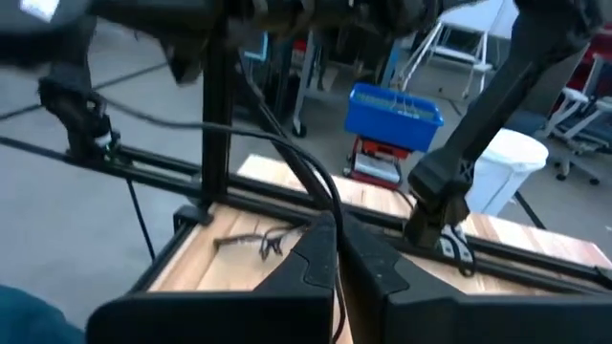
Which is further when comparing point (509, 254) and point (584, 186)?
point (584, 186)

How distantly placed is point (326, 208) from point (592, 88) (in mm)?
3519

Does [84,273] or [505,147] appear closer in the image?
[84,273]

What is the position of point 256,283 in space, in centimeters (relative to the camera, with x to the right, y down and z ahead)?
(-6.8, 14.7, 41.5)

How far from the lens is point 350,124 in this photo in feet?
6.285

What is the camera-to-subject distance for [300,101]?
2.470 m

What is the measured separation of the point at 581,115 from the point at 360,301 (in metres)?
3.716

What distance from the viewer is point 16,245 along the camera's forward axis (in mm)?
1220

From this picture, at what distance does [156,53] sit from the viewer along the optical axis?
11.520 feet

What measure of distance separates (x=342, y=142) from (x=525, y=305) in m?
2.494

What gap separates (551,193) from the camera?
257.4 cm

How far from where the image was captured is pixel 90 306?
42.44 inches

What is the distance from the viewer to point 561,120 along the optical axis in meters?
2.813

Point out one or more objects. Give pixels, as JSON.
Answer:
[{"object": "thin cord", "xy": [334, 195]}]

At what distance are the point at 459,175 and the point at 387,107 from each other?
150.0 cm

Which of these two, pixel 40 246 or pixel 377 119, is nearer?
pixel 40 246

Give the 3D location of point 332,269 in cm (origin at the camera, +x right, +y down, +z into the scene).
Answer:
(0.5, 2.1, 6.7)

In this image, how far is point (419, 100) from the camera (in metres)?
2.102
